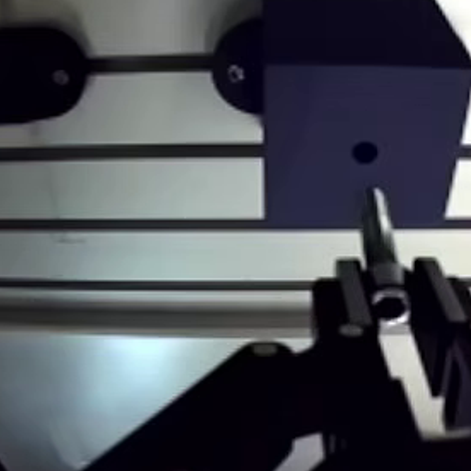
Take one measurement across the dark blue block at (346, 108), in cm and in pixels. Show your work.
Real size: about 7.5 cm
Edge pixels: (260, 107), (468, 110)
Size in pixels = sqrt((468 - 260)^2 + (110 - 107)^2) = 208 px
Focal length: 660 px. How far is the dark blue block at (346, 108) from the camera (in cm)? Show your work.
Distance from the camera = focal length * real size / size in pixels = 660 * 7.5 / 208 = 23.8 cm
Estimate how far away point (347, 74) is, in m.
0.219
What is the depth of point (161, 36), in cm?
28.3
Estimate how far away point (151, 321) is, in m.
0.407
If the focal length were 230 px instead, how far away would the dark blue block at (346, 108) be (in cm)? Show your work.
Distance from the camera = focal length * real size / size in pixels = 230 * 7.5 / 208 = 8.3 cm
